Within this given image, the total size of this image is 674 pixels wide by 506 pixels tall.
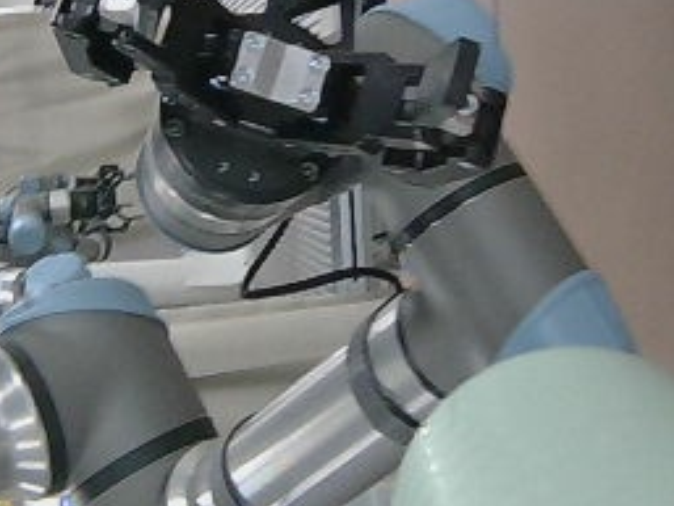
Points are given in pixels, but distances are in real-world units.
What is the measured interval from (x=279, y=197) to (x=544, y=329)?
127 mm

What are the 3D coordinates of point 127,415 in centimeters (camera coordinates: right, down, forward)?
(-11.2, 8.6, 65.8)

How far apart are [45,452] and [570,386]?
456mm

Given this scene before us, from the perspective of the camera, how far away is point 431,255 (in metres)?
0.55

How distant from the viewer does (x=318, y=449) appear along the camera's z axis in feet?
1.98

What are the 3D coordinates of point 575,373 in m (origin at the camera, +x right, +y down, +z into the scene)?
(0.045, 0.022, 0.233)

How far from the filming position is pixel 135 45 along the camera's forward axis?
451mm

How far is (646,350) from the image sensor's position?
837mm

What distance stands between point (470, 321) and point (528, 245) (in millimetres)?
42

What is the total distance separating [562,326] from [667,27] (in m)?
0.31

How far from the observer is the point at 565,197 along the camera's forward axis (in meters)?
0.95

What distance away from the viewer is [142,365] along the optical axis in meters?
0.68

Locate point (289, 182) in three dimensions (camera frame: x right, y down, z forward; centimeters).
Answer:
(-2.0, -2.9, 50.1)

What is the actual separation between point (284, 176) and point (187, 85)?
6.3 centimetres

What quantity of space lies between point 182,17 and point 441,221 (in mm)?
159

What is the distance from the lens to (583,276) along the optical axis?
544 mm

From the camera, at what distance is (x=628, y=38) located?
814 mm

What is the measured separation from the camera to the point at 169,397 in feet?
2.22
